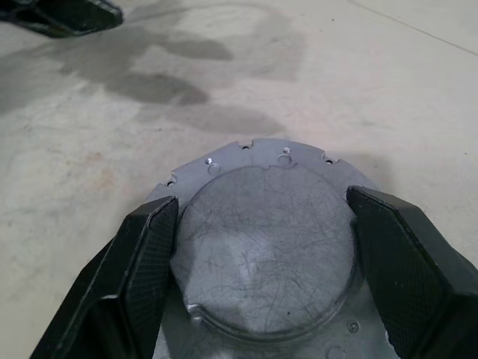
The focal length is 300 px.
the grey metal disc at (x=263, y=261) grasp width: 5.3 cm
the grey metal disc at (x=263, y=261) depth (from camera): 8.4 cm
